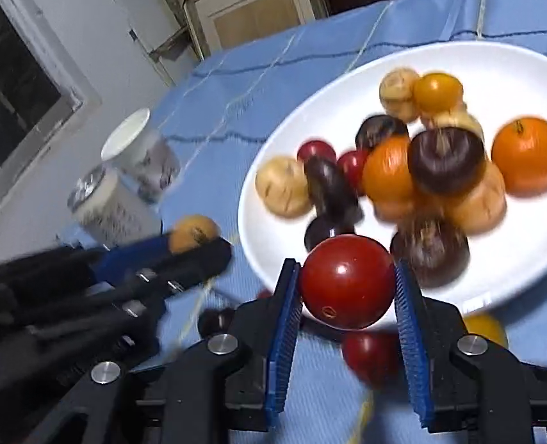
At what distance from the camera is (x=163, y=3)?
145.2cm

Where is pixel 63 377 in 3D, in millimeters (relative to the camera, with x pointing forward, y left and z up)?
(97, 63, -46)

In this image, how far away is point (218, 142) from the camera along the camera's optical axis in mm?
459

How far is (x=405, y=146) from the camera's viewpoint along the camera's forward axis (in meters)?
0.217

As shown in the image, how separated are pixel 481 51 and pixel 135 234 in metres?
0.353

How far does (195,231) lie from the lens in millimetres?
193

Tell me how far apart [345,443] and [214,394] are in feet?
0.475

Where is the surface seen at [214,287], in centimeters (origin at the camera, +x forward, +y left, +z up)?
(30.3, 4.6, -5.1)

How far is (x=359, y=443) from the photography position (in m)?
0.175

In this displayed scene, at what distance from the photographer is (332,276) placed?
0.366ft

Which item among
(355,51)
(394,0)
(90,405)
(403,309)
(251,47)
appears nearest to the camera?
(90,405)

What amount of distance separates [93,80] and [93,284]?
139.5 cm

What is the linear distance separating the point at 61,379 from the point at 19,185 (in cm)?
137.3

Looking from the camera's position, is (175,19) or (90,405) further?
(175,19)

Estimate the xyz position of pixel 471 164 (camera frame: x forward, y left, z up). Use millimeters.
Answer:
(177, -98, 27)

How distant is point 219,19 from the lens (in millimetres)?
1403

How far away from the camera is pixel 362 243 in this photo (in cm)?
11.7

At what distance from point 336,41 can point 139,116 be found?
0.276m

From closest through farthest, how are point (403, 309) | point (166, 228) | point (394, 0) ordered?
point (403, 309) → point (166, 228) → point (394, 0)

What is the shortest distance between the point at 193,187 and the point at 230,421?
37.0 centimetres

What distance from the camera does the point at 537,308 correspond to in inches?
6.48

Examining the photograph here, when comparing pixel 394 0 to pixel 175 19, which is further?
pixel 175 19

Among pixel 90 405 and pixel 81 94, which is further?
pixel 81 94
